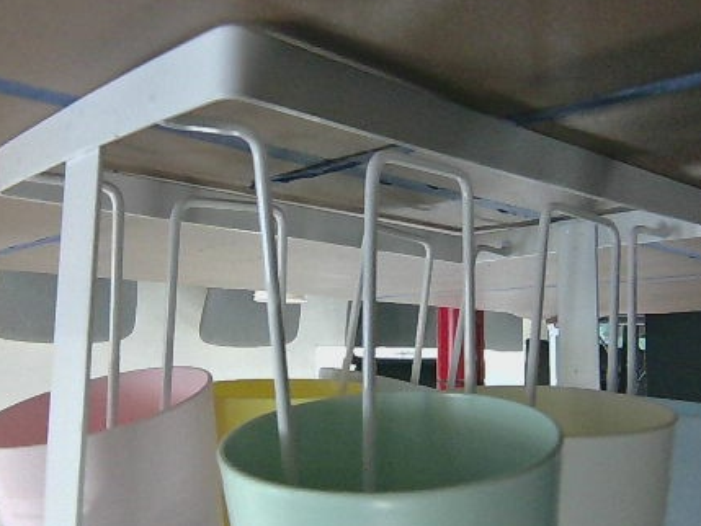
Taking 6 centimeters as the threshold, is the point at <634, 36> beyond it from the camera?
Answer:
yes
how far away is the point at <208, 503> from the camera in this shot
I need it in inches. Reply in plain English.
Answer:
The camera sees the point at <208, 503> at a depth of 9.6 inches.
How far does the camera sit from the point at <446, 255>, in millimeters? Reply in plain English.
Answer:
The camera sees the point at <446, 255> at a depth of 379 millimeters.
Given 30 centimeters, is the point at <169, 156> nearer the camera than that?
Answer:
yes
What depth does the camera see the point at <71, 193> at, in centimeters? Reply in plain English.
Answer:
From the viewpoint of this photo, the point at <71, 193> is 19.1 centimeters away.
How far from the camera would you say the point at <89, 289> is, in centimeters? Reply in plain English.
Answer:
The point at <89, 289> sits 17.8 centimeters from the camera.
